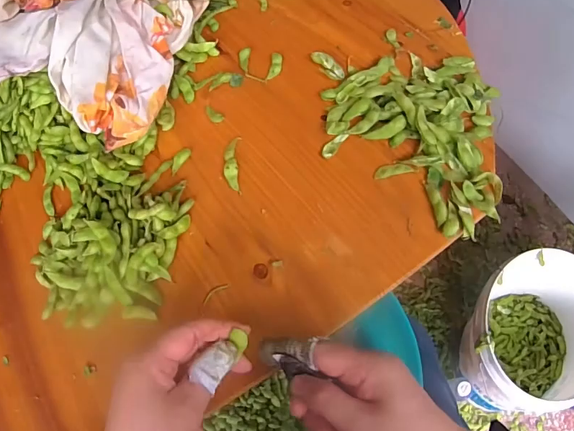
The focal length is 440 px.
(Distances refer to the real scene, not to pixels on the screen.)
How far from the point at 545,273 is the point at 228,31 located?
780mm

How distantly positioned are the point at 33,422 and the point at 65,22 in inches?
17.23

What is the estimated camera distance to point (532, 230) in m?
1.267

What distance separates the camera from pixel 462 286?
1.176 meters

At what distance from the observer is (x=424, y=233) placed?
0.404 metres

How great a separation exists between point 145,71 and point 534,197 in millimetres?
1321

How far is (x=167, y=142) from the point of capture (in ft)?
1.633

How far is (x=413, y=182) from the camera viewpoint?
43.0cm

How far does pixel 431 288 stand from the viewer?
1185 millimetres

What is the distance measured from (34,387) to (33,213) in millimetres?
216

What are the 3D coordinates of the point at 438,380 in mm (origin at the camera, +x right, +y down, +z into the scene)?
(219, 235, 579)

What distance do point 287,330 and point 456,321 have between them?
863 mm

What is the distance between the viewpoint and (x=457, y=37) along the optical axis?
0.532 meters

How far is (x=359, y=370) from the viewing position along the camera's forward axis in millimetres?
270

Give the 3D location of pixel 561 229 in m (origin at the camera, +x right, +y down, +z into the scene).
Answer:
(0.910, 0.040, 1.264)

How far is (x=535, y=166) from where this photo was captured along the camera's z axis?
46.18 inches

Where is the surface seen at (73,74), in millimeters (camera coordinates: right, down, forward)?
(-245, -166, 453)
